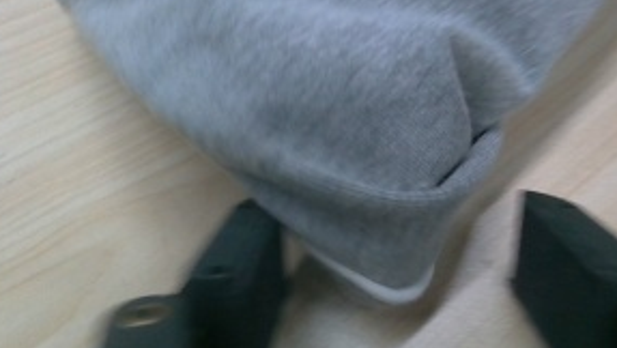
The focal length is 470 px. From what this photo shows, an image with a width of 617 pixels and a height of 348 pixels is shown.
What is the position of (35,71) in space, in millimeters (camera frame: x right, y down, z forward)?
(-90, -34, 166)

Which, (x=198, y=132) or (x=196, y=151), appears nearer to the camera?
(x=198, y=132)

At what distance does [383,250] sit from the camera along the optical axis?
8.1 cm

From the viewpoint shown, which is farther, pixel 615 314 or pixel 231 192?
pixel 231 192

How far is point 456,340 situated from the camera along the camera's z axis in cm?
9.9

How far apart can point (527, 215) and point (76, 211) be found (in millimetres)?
114

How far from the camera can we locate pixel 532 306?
0.093 m

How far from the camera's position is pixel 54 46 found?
173 millimetres

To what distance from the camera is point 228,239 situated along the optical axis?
0.080 m

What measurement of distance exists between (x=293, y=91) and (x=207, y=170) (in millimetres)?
61

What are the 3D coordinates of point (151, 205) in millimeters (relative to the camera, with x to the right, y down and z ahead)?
(-42, 9, 130)

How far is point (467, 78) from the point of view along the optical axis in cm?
8.5

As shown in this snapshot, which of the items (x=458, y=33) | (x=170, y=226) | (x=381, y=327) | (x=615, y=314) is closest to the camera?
(x=615, y=314)

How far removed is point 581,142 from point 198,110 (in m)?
0.103

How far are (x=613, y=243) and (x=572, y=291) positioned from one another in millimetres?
10

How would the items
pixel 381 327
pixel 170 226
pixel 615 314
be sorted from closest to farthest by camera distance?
pixel 615 314 → pixel 381 327 → pixel 170 226

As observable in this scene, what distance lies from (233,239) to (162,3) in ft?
0.164

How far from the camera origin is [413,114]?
3.03 inches

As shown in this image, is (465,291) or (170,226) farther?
(170,226)

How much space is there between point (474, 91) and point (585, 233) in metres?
0.032

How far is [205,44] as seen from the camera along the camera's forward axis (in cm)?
9.0

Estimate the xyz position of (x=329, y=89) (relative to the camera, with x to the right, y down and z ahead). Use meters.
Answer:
(0.004, -0.014, 0.078)

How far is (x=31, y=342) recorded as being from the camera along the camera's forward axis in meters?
0.113
